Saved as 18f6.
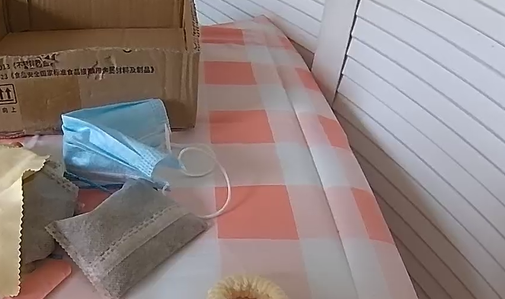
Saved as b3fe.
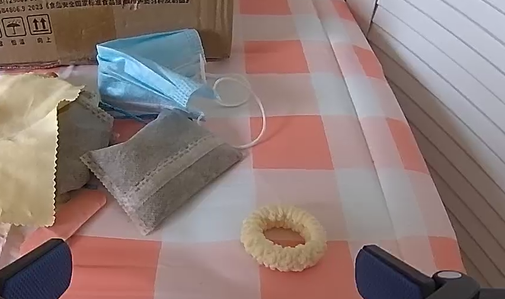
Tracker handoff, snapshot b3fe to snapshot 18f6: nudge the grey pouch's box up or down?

down

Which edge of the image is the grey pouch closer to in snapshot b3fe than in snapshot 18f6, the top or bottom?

top

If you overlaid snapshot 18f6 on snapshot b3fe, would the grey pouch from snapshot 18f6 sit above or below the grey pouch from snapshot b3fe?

below

